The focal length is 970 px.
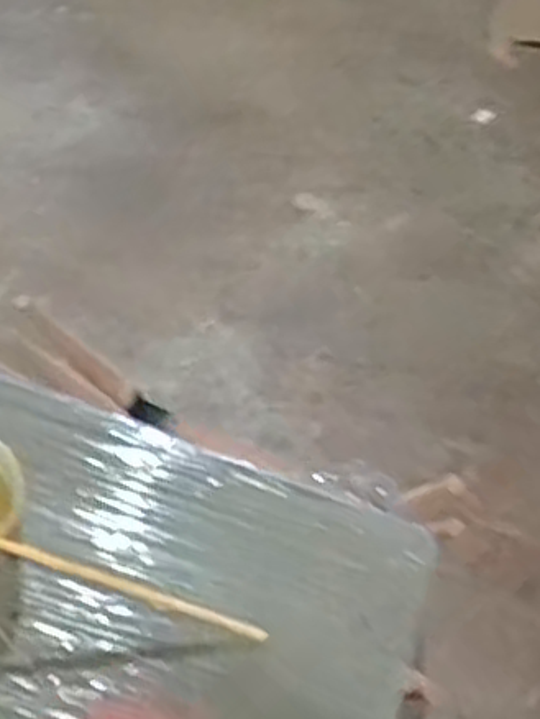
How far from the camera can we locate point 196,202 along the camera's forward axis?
188.1 cm

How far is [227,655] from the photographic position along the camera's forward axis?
0.57m

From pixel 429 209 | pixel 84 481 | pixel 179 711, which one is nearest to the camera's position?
pixel 179 711

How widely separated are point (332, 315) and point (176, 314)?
0.28m

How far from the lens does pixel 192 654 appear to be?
0.57 meters

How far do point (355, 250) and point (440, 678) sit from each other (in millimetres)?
772

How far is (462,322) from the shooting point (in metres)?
1.74

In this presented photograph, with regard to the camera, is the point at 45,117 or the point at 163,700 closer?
the point at 163,700

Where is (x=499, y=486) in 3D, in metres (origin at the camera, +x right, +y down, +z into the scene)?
(0.372, 0.203, 1.601)

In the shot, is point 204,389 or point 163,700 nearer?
point 163,700

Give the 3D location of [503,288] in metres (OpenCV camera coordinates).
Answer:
(0.426, -0.132, 1.780)

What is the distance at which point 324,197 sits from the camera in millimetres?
1880

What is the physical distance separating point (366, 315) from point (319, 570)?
1.16 meters

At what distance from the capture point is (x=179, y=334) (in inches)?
65.52

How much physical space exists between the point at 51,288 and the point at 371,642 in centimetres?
130.8

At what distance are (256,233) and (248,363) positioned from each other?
0.27m

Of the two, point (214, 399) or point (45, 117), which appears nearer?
point (214, 399)

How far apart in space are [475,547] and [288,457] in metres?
0.32

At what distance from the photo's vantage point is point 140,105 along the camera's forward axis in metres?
1.99

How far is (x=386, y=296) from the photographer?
1.76m

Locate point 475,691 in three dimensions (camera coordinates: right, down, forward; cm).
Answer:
(28.3, 45.5, 138.8)

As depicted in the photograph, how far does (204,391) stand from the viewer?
163.0cm

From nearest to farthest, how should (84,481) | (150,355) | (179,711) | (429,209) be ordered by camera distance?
(179,711) → (84,481) → (150,355) → (429,209)
